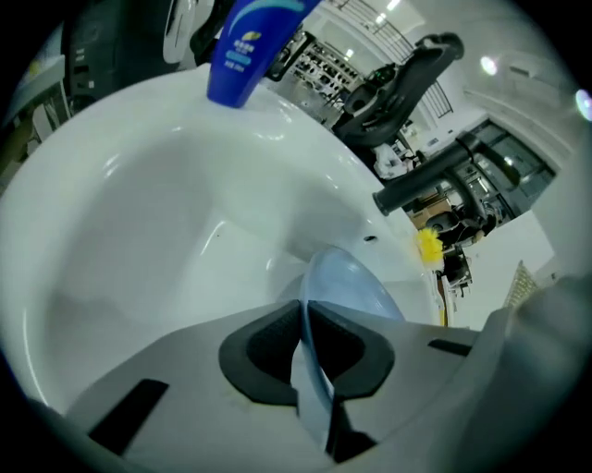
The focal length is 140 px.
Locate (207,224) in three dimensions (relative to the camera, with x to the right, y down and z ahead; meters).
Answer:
(-0.106, -0.011, 0.144)

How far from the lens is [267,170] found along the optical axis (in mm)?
131

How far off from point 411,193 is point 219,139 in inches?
9.68

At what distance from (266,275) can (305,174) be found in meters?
0.13

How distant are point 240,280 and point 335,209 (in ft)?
0.48

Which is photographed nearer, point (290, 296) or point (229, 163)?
point (229, 163)

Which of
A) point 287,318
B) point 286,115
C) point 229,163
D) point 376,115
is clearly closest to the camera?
point 287,318

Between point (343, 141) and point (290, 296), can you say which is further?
point (343, 141)

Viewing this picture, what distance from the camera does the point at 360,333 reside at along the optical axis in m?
0.06

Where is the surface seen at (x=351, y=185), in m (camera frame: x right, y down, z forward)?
(0.073, -0.069, 0.181)

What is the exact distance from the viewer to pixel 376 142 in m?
0.47

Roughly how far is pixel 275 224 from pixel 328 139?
14.8 cm

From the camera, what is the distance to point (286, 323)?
8.7 centimetres

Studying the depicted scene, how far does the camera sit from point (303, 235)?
0.616ft

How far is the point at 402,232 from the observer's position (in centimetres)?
24.7

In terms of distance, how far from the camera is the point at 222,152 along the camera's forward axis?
106 millimetres

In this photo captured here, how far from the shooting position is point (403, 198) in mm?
179

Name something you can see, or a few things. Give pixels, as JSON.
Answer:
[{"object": "plate", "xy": [347, 286]}]
